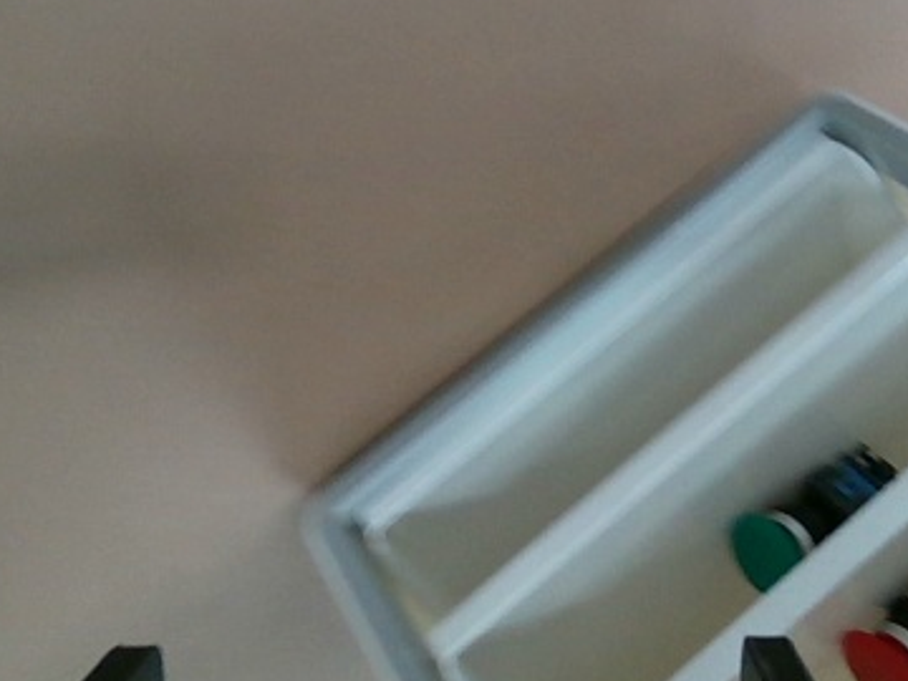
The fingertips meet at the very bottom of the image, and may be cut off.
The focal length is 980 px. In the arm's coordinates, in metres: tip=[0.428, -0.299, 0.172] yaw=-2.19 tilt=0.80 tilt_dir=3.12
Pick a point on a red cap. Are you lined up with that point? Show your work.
Red cap: pixel (884, 667)
Spot straight below the gripper: (163, 154)
Offset right in the picture: about 0.171 m
Offset up in the picture: about -0.188 m
Picture right, in the arm's axes = (cos(yaw), sin(yaw)) = (cos(-2.19), sin(-2.19)) = (-0.580, -0.814)
Picture up, in the arm's axes = (-sin(yaw), cos(yaw)) = (0.814, -0.580)
Move = offset right * picture right + offset up * picture up = 0.171 * (-0.580, -0.814) + (-0.188) * (0.814, -0.580) = (-0.252, -0.030) m
Goal = tip + move = (0.428, -0.299) + (-0.252, -0.030) = (0.176, -0.329) m
Length of the move = sqrt((-0.252)^2 + (-0.030)^2) = 0.254 m
Lined up (within 0.02 m)? 0.254 >= 0.02, so no
